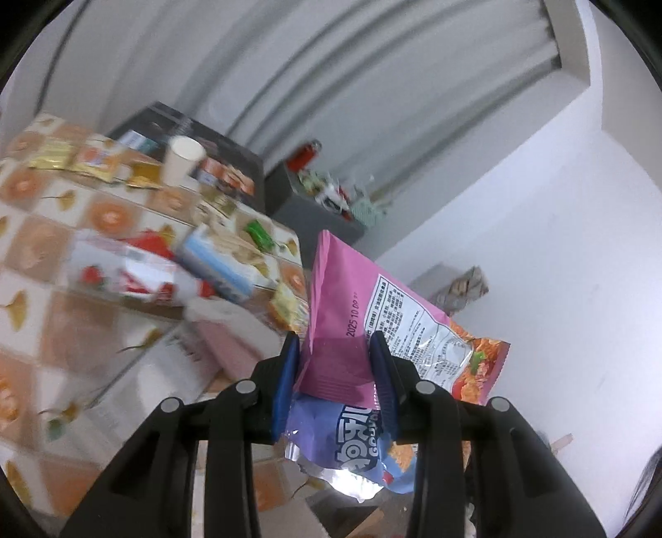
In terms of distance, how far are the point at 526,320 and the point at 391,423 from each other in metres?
1.720

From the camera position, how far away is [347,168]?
1.362 metres

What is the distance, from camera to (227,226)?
479 mm

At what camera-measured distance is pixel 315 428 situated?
10.3 centimetres

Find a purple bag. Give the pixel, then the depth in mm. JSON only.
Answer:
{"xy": [351, 452], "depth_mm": 99}

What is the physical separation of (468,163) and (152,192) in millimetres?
1482

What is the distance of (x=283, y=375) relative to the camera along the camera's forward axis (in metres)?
0.086

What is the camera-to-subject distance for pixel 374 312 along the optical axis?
0.130 meters

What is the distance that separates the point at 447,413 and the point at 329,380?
2.37 inches

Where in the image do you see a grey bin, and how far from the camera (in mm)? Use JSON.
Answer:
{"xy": [323, 206], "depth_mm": 1152}

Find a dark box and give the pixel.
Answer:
(198, 137)

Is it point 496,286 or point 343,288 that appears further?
point 496,286

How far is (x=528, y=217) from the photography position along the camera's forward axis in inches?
52.47

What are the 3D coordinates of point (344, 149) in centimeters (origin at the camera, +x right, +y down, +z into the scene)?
(7.1, -69.2, 124.6)

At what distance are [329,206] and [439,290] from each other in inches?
36.09

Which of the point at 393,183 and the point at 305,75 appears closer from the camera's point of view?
the point at 305,75

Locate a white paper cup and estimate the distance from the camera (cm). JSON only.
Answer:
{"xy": [181, 159], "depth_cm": 36.4}

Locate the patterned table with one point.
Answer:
(36, 231)

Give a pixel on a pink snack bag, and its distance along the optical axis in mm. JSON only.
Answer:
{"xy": [372, 314], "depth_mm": 129}

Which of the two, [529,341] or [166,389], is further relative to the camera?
[529,341]

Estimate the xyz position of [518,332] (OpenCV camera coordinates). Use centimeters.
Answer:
(120.5, 35.4, 127.3)

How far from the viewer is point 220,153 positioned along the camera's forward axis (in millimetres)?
722

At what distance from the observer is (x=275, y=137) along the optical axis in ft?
3.347
